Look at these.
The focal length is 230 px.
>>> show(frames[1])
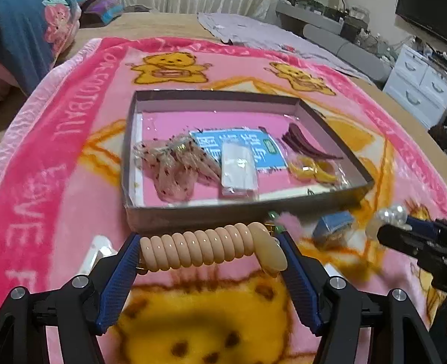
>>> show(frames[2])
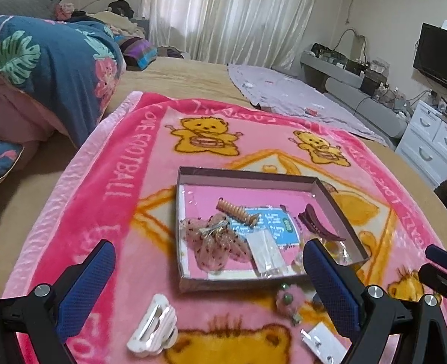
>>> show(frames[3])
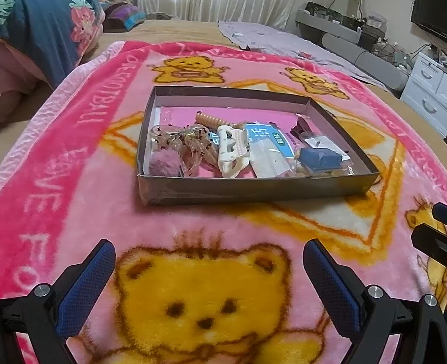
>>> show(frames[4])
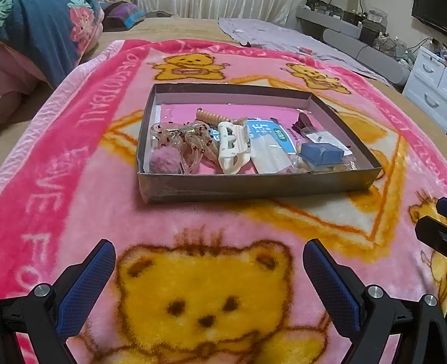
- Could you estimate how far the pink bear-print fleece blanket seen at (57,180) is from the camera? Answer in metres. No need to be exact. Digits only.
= 0.23
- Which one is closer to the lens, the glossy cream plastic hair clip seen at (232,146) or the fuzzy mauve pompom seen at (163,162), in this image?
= fuzzy mauve pompom
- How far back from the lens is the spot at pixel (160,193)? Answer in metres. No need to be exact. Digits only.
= 0.22
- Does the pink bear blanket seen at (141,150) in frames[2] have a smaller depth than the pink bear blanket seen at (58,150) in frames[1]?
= No
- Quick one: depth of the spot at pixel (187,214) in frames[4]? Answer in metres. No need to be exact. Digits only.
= 0.22
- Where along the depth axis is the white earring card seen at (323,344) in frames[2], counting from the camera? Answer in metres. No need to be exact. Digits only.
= 0.21
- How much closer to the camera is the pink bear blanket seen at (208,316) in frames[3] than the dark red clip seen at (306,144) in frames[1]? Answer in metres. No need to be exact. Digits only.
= 0.17
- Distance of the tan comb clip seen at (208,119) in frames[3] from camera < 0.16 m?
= No
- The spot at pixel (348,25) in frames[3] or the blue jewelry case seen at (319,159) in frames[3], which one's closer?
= blue jewelry case seen at (319,159) in frames[3]
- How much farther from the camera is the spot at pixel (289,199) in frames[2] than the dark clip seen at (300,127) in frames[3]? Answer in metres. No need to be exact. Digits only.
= 0.11
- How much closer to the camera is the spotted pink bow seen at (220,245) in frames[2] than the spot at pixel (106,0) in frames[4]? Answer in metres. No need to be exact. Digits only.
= 1.07
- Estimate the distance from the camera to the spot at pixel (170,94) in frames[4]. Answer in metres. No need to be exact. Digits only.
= 0.37
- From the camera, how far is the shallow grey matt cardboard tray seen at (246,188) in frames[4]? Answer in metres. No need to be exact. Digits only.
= 0.23
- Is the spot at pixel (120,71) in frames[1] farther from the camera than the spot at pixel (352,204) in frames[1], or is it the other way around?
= spot at pixel (120,71) in frames[1]
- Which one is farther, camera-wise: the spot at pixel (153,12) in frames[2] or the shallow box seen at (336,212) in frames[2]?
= spot at pixel (153,12) in frames[2]
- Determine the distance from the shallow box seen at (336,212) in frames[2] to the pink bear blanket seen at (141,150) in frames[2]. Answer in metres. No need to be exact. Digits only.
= 0.43
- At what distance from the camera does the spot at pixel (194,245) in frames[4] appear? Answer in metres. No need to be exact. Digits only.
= 0.20
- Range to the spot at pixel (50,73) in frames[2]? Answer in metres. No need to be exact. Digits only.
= 0.29
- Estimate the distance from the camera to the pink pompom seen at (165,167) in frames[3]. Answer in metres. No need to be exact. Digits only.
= 0.22
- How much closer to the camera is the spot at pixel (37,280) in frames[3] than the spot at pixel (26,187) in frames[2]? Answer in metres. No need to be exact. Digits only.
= 0.19
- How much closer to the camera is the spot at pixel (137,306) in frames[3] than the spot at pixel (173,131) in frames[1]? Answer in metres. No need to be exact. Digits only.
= 0.17
